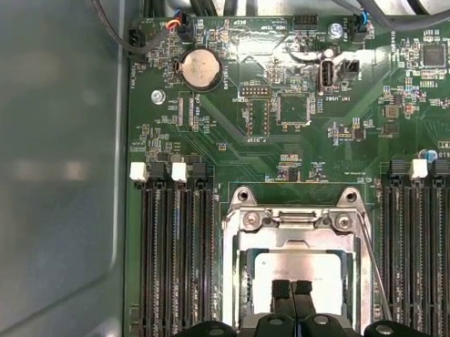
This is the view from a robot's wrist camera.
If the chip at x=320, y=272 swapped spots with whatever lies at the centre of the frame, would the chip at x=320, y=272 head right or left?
left
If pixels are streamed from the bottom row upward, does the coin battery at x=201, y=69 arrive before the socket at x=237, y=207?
no
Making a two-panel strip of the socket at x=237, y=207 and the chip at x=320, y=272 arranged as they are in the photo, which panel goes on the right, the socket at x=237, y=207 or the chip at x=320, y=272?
the chip
